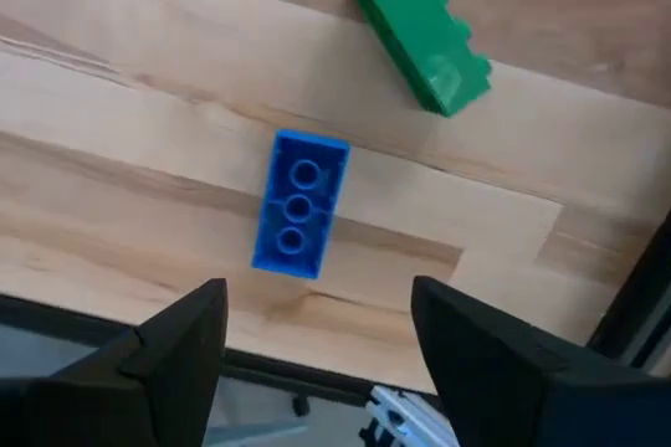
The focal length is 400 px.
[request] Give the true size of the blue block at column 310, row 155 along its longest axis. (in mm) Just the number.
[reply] 64
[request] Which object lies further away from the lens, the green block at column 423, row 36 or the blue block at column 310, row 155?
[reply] blue block
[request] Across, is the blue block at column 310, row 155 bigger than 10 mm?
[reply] yes
